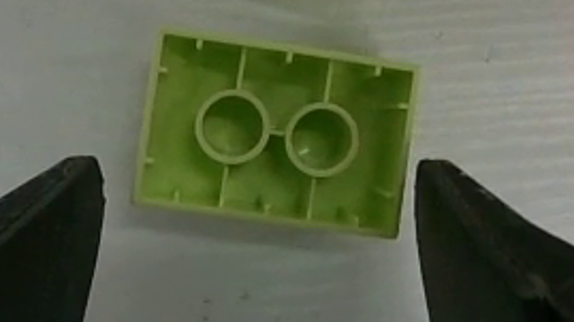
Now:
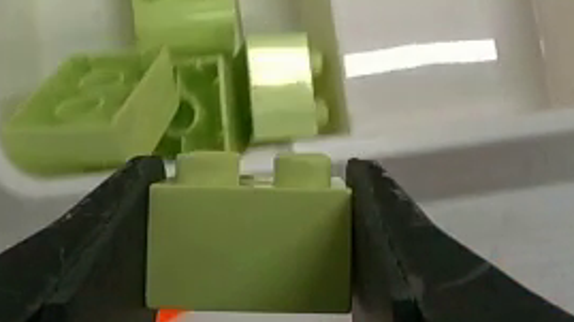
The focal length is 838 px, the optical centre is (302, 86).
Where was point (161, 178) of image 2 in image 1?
on the gripper
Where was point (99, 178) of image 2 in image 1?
moved
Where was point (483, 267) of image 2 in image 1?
on the gripper
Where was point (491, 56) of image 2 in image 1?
out of view
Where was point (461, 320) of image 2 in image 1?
on the gripper
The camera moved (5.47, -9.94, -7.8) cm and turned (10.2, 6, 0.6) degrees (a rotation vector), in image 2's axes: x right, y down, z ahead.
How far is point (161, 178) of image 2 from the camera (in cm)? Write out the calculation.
In image 1: it moves with the camera, so can't triangulate
Estimated depth: about 13.9 cm
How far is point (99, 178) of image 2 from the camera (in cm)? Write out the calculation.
In image 1: it moved, so can't triangulate
Estimated depth: about 21.0 cm
